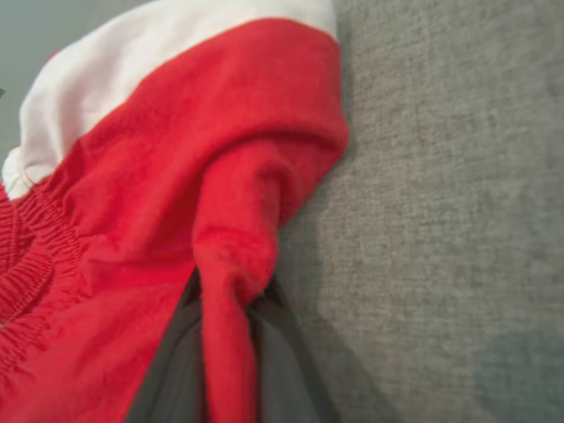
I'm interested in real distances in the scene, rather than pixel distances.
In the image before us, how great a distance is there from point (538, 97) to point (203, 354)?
9.0 cm

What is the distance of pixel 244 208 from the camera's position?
0.086m

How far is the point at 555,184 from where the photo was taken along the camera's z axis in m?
0.079

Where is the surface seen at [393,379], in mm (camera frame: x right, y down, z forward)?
(25, 38, 81)

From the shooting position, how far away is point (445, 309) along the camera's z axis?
8.1 centimetres

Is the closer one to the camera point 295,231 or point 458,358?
point 458,358

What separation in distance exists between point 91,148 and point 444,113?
0.109 meters

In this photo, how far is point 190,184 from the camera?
0.314ft

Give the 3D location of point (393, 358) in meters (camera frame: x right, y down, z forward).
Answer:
(0.025, 0.033, 0.082)

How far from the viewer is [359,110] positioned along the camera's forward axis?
0.104m

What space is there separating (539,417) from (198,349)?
2.55 inches

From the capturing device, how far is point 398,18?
0.352 ft

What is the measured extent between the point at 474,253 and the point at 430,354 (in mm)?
24

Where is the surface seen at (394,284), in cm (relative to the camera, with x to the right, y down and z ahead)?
(2.6, 1.8, 8.7)

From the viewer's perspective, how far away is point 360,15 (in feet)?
0.376

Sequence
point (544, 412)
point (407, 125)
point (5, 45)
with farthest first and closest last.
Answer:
point (5, 45), point (407, 125), point (544, 412)

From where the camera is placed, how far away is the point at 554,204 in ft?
0.255

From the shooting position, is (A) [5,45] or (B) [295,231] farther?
(A) [5,45]

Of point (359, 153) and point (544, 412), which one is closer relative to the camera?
point (544, 412)

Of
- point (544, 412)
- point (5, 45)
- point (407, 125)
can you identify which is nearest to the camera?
point (544, 412)

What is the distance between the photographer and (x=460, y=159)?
3.47 inches

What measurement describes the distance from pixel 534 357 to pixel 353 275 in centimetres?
3.8

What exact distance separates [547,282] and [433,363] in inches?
1.06
